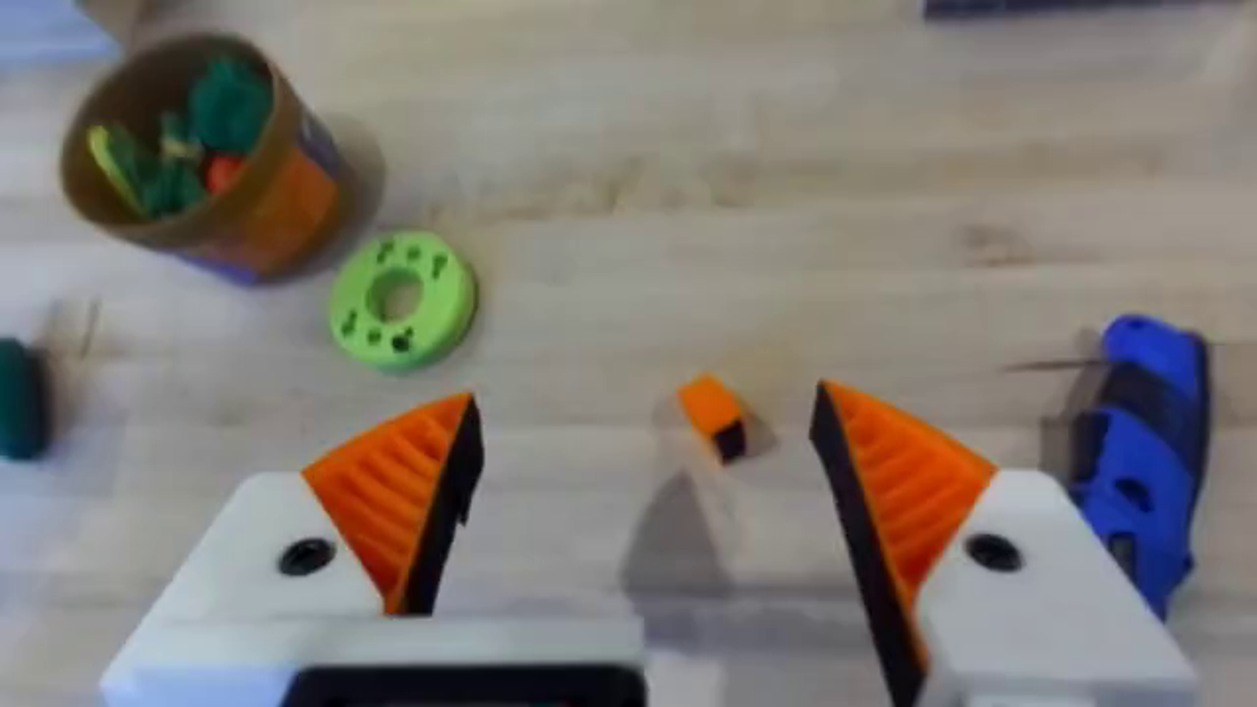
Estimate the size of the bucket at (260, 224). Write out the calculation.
True size ≈ 12.2 cm
Edges: (119, 238), (294, 95)
Apparent size = √((294 − 119)² + (238 − 95)²) = 226 px
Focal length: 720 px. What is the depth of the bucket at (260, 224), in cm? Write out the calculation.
Distance = focal length × true size ÷ apparent size = 720 × 12.2 ÷ 226 = 38.9 cm
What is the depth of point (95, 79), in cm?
56.3
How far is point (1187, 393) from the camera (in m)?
0.336
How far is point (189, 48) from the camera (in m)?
0.439
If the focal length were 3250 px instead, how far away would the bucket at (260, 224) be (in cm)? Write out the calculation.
Distance = focal length × true size ÷ apparent size = 3250 × 12.2 ÷ 226 = 175.4 cm
